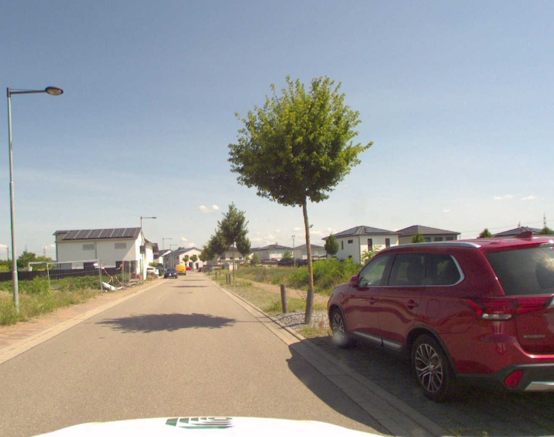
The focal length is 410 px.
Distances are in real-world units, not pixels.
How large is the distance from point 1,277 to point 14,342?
5195 centimetres

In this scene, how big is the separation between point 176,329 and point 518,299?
689 cm

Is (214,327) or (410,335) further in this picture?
(214,327)

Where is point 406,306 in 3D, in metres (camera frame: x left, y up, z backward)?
(-1.43, -1.01, -4.98)

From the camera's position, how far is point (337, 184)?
35.4 feet

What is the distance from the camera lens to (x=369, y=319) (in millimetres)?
6010

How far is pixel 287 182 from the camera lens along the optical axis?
35.9ft

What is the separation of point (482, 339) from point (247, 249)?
56.2 m

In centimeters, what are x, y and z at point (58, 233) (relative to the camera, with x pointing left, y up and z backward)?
(3203, -193, -5543)

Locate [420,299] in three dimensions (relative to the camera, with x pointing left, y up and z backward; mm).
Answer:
(-1507, -886, -4783)

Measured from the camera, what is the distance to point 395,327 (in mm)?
5251

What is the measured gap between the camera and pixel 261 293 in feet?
65.8

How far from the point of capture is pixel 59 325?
9267 mm

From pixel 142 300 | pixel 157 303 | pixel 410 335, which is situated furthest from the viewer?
pixel 142 300

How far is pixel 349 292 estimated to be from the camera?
6.63 m

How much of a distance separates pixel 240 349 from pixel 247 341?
2.23 feet

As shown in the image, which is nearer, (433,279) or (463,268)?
(463,268)

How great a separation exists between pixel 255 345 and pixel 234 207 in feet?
79.6

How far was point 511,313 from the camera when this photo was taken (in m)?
3.86

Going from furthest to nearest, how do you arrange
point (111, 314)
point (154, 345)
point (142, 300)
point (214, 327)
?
point (142, 300) → point (111, 314) → point (214, 327) → point (154, 345)

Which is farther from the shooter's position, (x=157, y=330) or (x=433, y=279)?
(x=157, y=330)

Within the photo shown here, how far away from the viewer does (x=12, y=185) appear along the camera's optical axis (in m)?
10.4

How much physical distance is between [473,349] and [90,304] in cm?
1395
